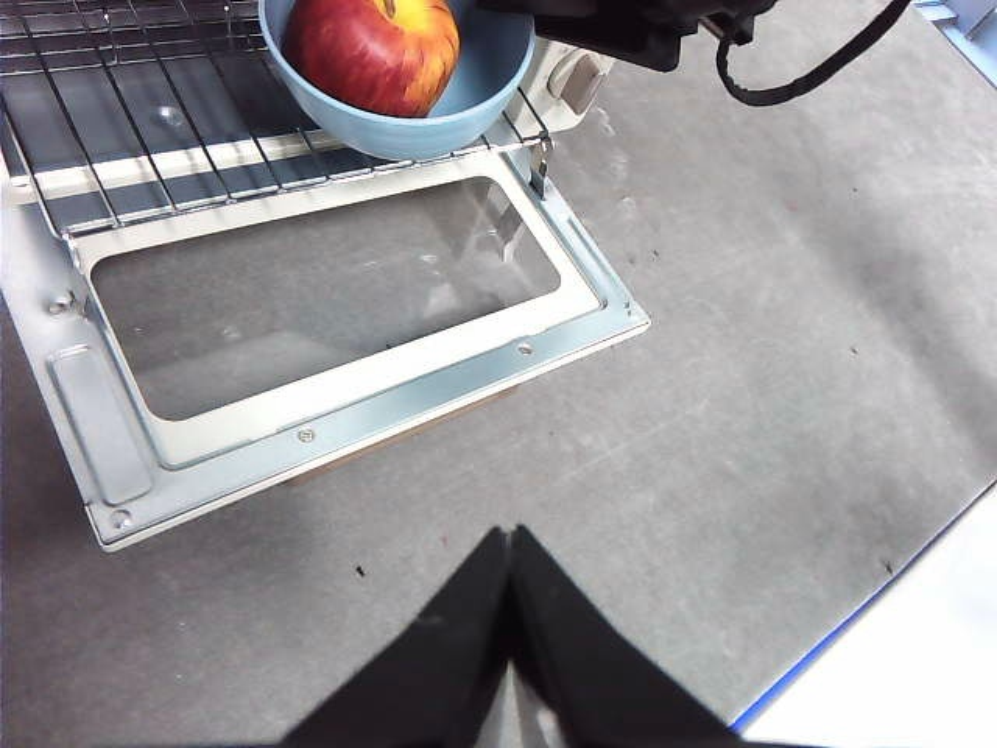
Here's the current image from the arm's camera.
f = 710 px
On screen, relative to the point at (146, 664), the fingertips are higher.
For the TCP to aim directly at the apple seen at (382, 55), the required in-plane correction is 55 mm to the left and 92 mm up.
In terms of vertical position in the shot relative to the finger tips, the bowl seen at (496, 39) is further up.
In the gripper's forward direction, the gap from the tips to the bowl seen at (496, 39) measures 272 mm.
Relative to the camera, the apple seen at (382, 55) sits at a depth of 299 mm.
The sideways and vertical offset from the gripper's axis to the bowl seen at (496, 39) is 8 mm to the left and 102 mm up.
